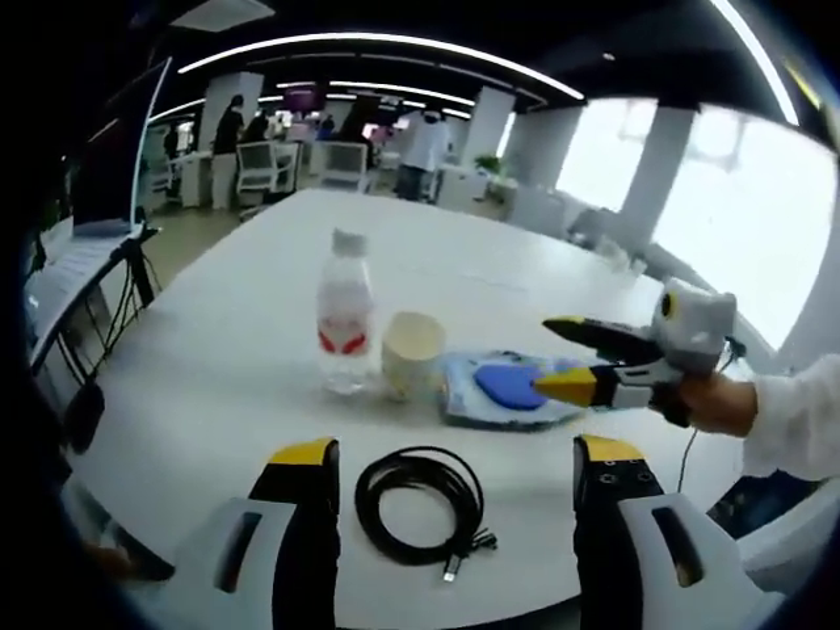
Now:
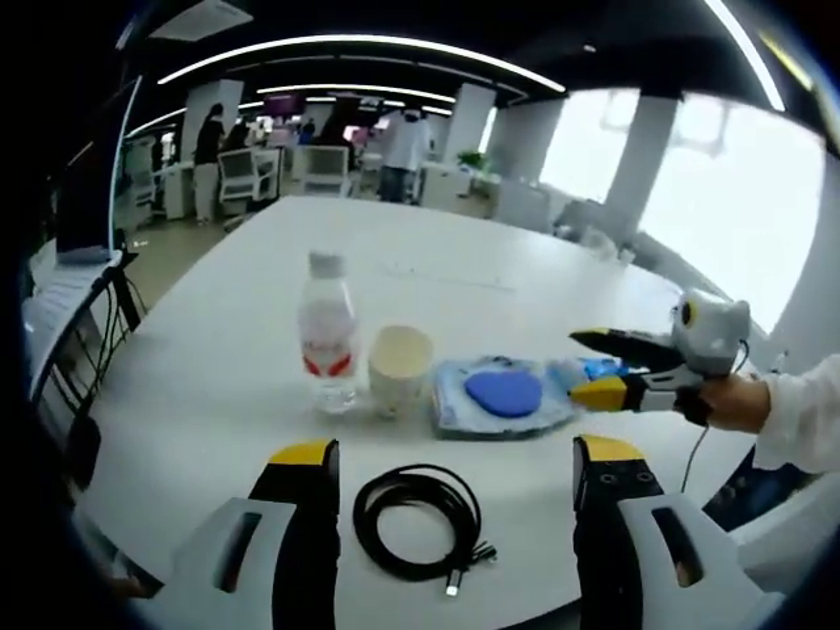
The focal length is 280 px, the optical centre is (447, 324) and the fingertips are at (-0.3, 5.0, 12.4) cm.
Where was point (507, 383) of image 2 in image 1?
[515, 377]
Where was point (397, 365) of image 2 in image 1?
[410, 347]
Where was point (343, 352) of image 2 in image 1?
[358, 331]
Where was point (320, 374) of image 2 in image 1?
[335, 352]
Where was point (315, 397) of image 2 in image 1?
[326, 377]
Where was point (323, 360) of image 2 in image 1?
[338, 337]
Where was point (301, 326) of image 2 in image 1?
[319, 301]
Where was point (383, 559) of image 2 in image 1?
[383, 542]
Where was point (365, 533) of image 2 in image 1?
[366, 513]
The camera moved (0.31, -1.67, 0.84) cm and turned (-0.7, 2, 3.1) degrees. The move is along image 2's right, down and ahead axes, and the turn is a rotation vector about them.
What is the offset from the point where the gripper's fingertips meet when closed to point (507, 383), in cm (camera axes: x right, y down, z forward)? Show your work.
In image 1: (515, 377)
Lens distortion: too large to triangulate
Depth ≈ 35.8 cm
Right of the camera ≈ 7.9 cm
Down from the camera ≈ 7.9 cm
From the fingertips = (right, down, depth) - fingertips = (7.9, 7.9, 35.8) - (-0.3, 5.0, 12.4) = (8.2, 2.9, 23.4) cm
Between the fingers? no
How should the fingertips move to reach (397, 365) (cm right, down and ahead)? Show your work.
In image 1: (410, 347)
Lens distortion: small
Without the rotation = (410, 347) rotated by (0.7, -2, -3.1) degrees = (401, 346)
Disparity in y = 346 - 365 = -19 px
Pixels from centre = 346 - 324 = 22 px
Depth = (focal length × move down - pixels from centre × move ahead) / disparity = (280 × (-1.67) - 22 × 0.84) / (-19) = (-467.6 - 18.48) / (-19) = -486.08 / (-19) = 25.6 cm
Right of the camera = (x - centre x) × depth / focal length = (397 - 447) × 25.6 / 280 = -4.6 cm
Down from the camera = (y - centre y) × depth / focal length = (365 - 324) × 25.6 / 280 = 3.7 cm
From the fingertips = (right, down, depth) - fingertips = (-4.6, 3.7, 25.6) - (-0.3, 5.0, 12.4) = (-4.3, -1.3, 13.2) cm
Between the fingers? no
